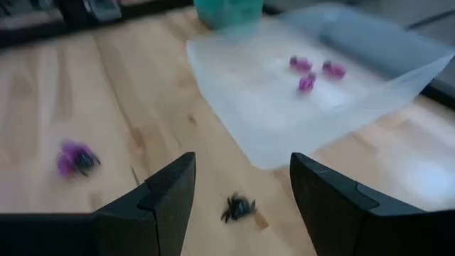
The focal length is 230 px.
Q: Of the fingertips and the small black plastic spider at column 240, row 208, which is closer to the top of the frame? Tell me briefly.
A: The fingertips are nearer the top of the frame than the small black plastic spider at column 240, row 208.
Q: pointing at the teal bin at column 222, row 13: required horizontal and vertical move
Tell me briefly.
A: Adjust 0.016 metres left and 0.099 metres up.
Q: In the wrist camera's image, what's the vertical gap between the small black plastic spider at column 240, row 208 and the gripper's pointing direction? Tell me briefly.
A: Around 0.083 metres down, I think.
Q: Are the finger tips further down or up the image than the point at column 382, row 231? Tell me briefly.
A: In the image, the finger tips appear further up.
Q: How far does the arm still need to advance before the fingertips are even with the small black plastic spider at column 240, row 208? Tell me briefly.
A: It's 0.069 metres.
